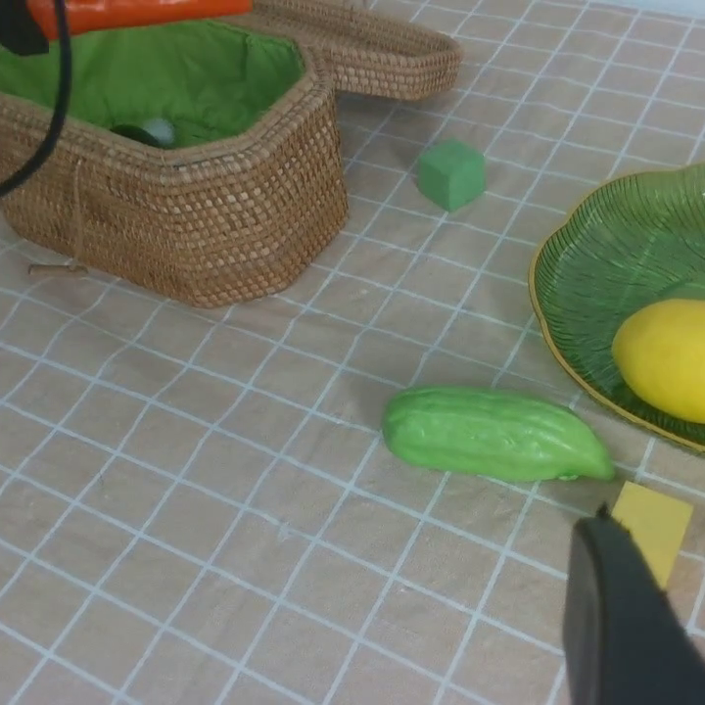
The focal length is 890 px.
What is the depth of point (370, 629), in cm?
46.4
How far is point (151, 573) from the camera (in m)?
0.498
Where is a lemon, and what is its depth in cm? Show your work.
Location: (691, 351)
Edges: (696, 300), (696, 422)
Apparent size = 422 - 300 = 122 px
Real size ≈ 6.9 cm
Depth = focal length * real size / apparent size = 890 * 6.9 / 122 = 50.3 cm
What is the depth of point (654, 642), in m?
0.085
